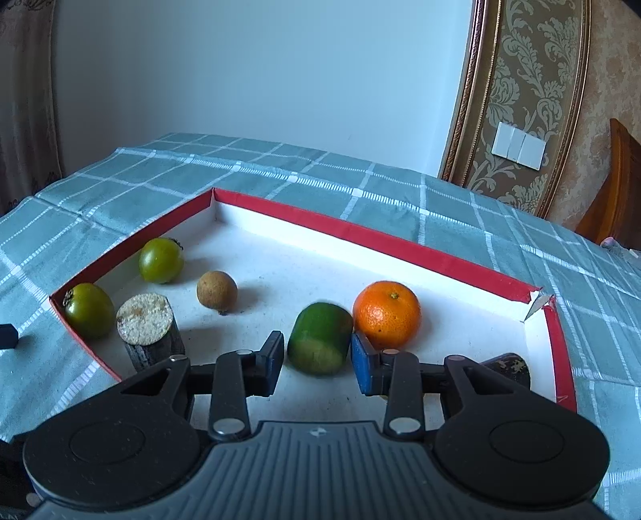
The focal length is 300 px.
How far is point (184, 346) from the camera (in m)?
0.158
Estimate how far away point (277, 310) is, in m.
0.197
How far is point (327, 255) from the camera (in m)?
0.249
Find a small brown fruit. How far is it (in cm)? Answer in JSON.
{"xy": [216, 290], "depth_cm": 17.6}
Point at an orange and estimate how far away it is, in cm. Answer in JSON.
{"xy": [387, 314], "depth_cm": 16.6}
